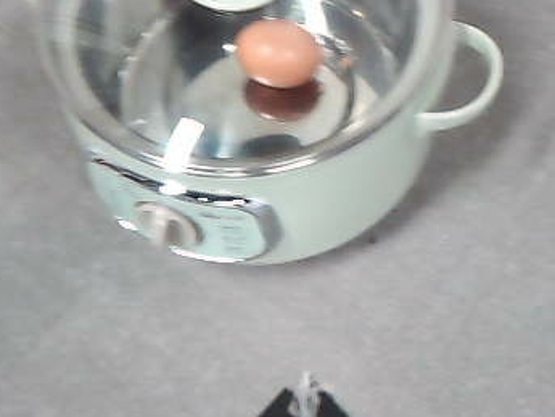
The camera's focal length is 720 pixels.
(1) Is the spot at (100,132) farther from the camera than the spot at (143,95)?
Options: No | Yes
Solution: No
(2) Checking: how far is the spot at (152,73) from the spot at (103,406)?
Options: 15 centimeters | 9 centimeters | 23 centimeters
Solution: 23 centimeters
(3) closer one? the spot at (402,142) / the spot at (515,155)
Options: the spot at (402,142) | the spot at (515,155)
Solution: the spot at (402,142)
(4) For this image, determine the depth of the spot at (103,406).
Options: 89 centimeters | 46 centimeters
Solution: 46 centimeters
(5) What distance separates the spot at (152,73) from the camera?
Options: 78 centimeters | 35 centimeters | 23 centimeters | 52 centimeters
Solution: 52 centimeters
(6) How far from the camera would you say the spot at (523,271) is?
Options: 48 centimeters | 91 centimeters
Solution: 48 centimeters
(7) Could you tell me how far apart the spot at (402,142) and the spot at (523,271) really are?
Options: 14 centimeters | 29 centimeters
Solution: 14 centimeters
